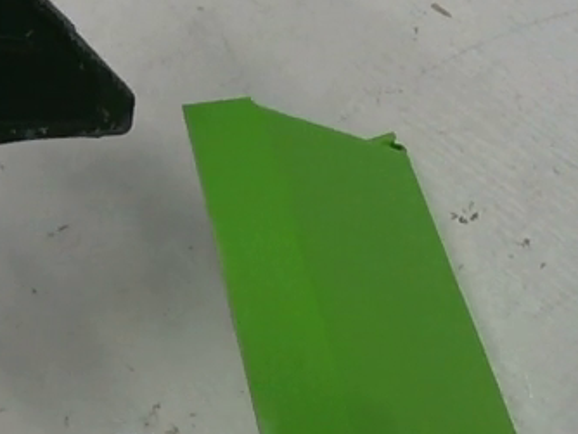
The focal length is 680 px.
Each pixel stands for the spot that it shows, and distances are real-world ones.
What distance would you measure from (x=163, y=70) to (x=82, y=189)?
0.072 meters

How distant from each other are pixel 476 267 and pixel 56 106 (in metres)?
0.174

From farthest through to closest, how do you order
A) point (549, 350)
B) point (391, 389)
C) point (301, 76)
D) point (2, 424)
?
point (301, 76) > point (2, 424) > point (549, 350) > point (391, 389)

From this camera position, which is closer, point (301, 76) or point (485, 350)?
point (485, 350)

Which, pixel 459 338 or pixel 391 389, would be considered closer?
pixel 391 389

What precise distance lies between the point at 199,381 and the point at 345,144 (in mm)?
110

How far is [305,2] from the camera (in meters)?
0.343

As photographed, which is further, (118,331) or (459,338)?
(118,331)

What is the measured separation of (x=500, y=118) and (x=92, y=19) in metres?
0.215

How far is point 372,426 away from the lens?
18.3 centimetres

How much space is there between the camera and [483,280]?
27.1 centimetres

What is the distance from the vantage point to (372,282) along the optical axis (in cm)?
21.6

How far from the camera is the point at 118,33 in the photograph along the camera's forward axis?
352mm

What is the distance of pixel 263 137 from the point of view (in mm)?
210

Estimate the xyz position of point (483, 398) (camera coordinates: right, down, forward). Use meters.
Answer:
(0.065, 0.060, 0.226)

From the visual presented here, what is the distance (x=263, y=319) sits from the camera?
18.3 cm

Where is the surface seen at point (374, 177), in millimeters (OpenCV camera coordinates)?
(32, -15, 251)

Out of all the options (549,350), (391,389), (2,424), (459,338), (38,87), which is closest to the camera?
(38,87)

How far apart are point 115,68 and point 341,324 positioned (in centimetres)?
20.9

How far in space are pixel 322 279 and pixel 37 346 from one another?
0.151 m

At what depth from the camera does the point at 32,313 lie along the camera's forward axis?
0.296m

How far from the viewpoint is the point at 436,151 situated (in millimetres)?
298

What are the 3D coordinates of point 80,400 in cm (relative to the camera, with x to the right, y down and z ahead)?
(-8.4, 7.4, 27.7)
